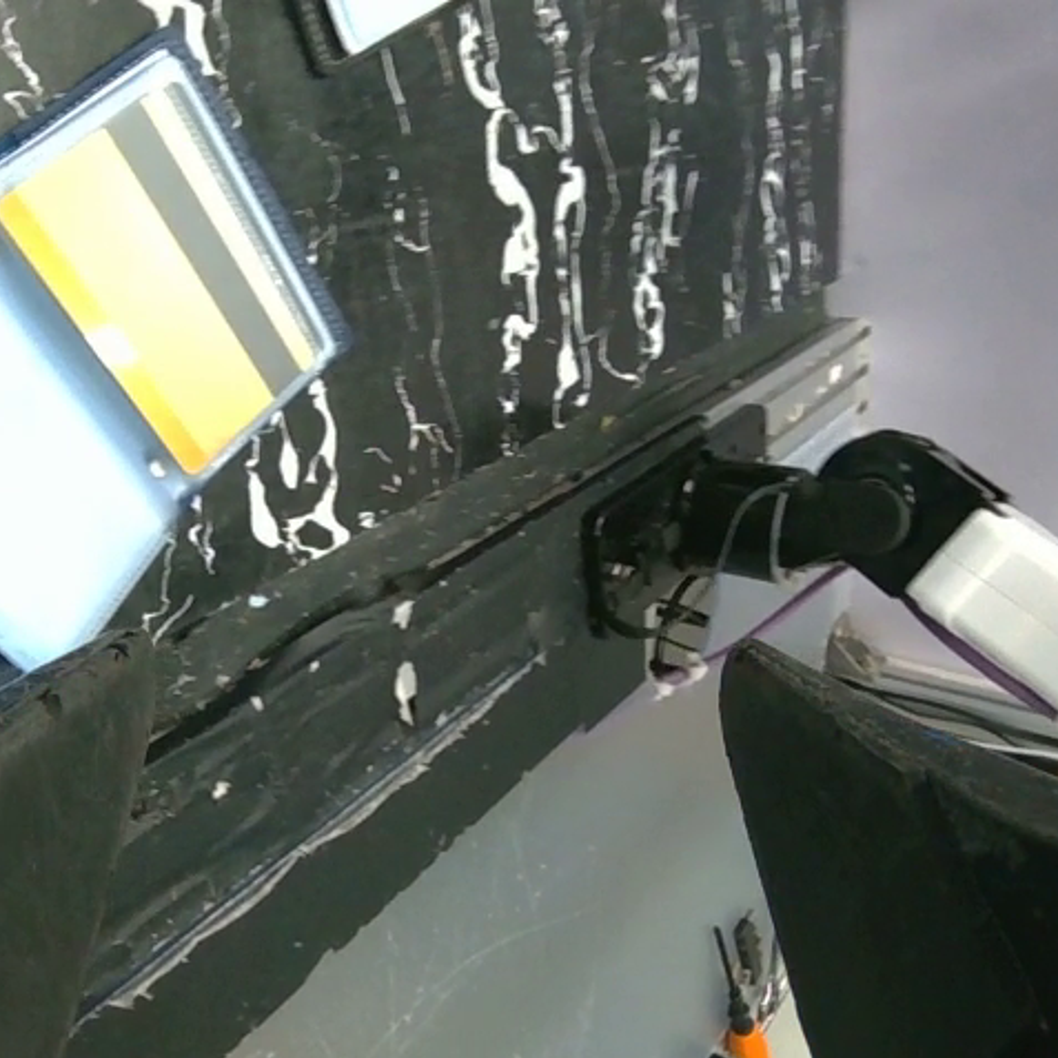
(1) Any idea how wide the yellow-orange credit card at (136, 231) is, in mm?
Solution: 84 mm
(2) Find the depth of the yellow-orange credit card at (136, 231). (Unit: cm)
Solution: 24.1 cm
